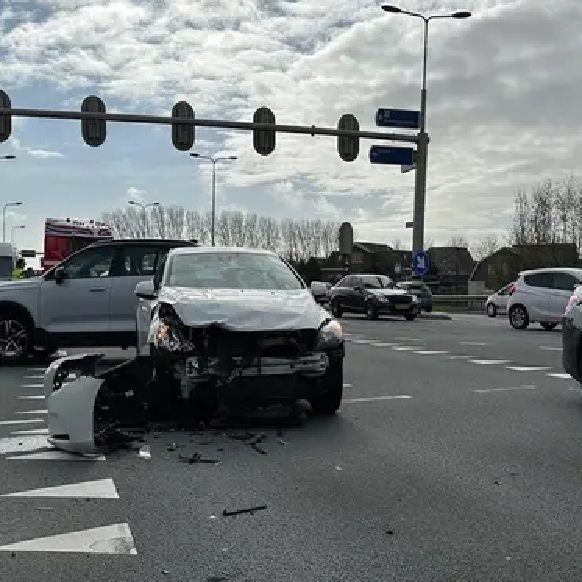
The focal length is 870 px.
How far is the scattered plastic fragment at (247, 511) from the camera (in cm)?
501.2
